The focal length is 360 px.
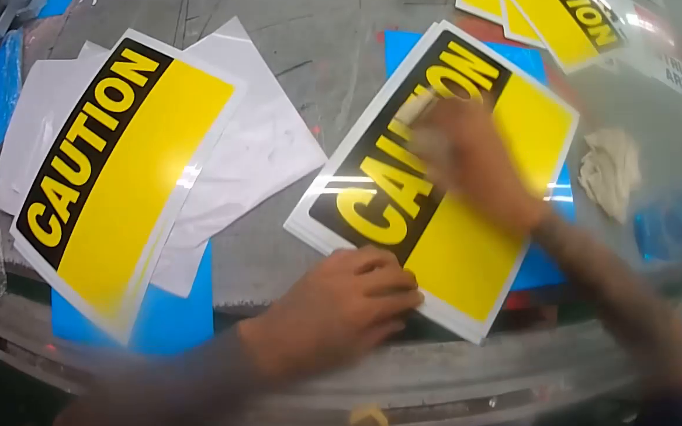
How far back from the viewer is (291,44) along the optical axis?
433mm

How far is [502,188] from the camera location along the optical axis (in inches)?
13.25

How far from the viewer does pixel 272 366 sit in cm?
29.7

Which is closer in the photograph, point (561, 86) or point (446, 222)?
point (446, 222)

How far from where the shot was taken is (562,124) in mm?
424

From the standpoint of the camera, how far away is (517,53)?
449 millimetres

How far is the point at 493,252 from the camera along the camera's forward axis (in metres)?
0.378

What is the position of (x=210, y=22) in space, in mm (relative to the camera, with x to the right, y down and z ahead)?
(-197, -264, 438)

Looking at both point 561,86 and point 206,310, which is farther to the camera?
point 561,86

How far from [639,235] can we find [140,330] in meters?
0.681

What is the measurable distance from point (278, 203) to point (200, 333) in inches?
6.63

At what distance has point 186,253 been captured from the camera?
372 millimetres

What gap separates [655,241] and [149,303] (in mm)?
696

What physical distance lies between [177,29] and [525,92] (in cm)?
50.9

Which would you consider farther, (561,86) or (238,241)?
(561,86)

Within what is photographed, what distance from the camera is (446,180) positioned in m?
0.382

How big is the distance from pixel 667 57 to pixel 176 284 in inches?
38.68

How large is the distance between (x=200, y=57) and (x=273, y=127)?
0.151 meters

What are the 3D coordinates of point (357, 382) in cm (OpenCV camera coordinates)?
(1.1, 17.3, 33.9)

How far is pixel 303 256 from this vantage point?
0.382 m

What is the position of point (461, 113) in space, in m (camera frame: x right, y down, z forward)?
(0.128, -0.107, 0.359)
